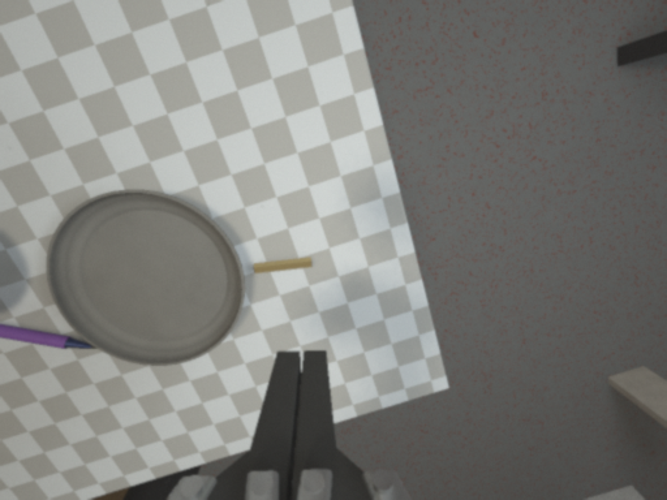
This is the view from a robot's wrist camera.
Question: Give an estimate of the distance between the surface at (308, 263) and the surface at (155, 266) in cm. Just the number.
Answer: 12.4

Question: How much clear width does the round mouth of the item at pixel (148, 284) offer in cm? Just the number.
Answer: 14.3

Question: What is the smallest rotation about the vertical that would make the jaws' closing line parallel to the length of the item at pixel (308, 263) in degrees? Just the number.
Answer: 5

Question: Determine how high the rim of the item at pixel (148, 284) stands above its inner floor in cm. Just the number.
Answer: 1.5

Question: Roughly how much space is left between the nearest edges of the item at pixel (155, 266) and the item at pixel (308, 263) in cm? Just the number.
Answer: 1.0

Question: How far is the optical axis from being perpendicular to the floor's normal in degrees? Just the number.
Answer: 73

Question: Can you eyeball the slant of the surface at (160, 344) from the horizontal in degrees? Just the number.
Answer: 27

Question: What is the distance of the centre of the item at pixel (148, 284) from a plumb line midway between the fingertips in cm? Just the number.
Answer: 12.5

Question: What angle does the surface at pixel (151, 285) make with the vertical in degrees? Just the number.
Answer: 90

